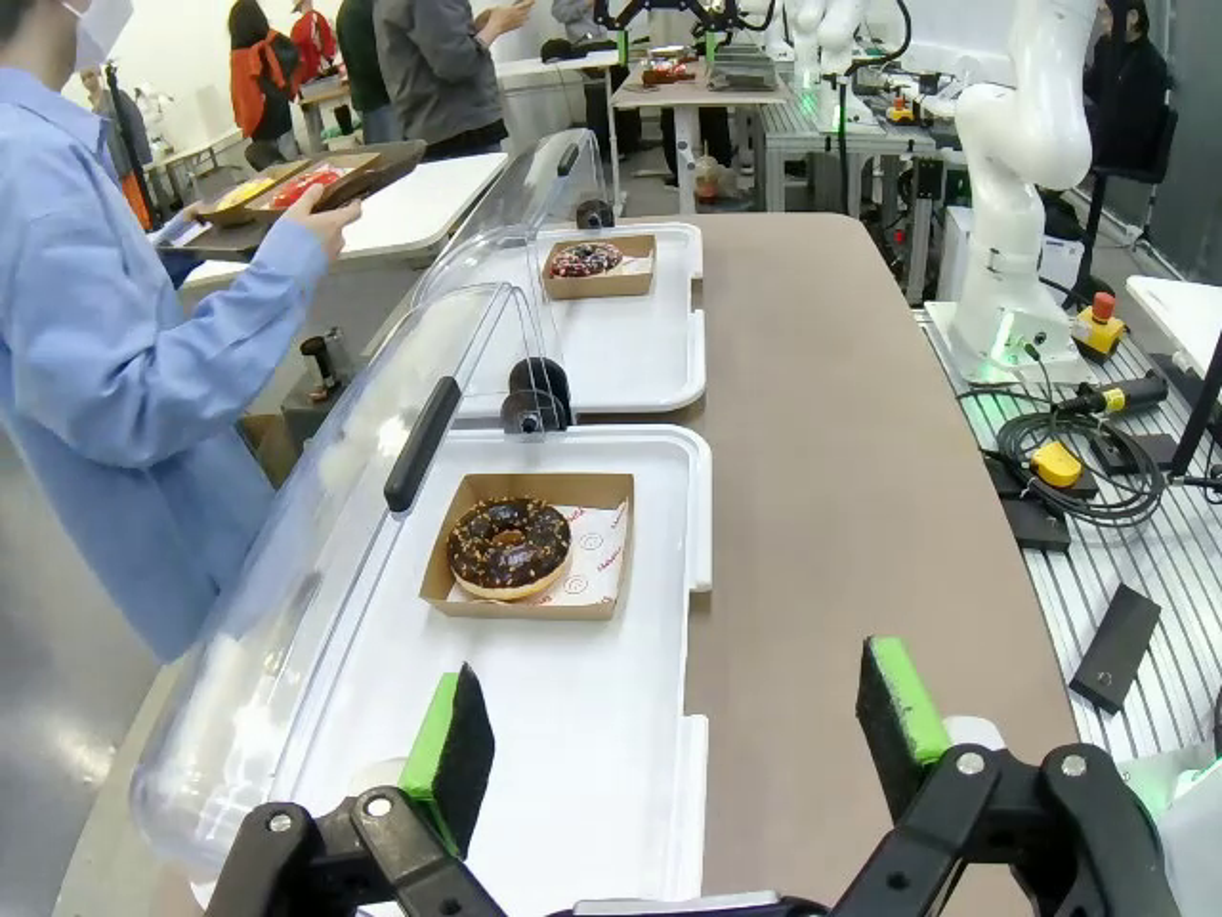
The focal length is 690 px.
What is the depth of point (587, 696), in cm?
42.9
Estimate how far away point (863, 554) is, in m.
0.499
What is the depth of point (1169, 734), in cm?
45.6
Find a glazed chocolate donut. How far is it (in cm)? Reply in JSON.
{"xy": [506, 549], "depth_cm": 49.8}
